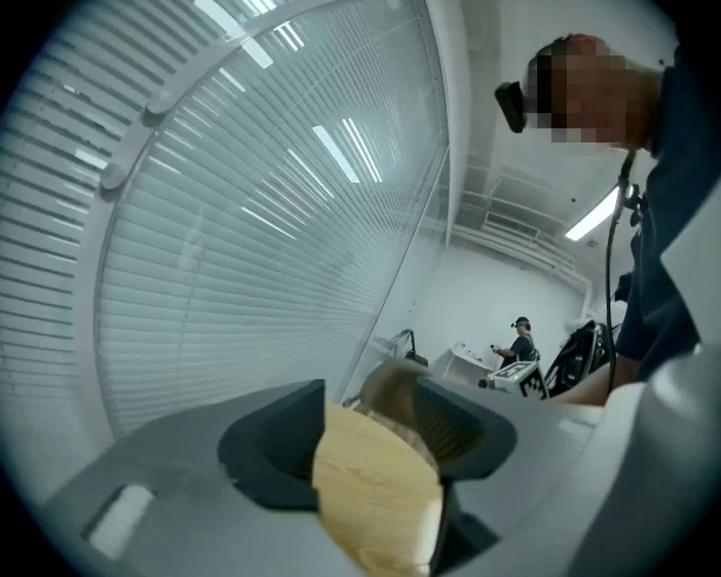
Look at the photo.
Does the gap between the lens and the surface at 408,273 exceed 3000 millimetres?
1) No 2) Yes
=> 1
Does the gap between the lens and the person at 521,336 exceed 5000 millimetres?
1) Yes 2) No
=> 2
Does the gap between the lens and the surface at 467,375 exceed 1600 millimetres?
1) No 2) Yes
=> 2
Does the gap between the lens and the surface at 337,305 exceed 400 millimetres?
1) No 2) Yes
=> 2
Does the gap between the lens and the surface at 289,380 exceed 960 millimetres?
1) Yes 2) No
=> 2
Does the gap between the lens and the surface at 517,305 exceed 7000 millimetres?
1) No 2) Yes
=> 1
